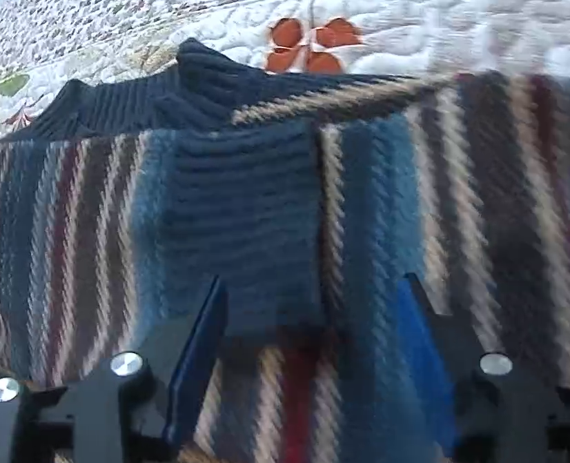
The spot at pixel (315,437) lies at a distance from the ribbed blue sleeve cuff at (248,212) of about 9.7 cm.
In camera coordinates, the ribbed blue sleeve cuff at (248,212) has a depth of 18.4 cm.
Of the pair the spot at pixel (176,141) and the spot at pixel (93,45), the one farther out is the spot at pixel (93,45).
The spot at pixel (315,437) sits 14.7 cm from the camera.
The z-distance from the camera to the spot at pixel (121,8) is 32.1 cm.
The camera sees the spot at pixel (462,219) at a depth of 14.6 cm.
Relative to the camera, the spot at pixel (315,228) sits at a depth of 17.1 cm.
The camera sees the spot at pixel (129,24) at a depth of 30.5 cm.
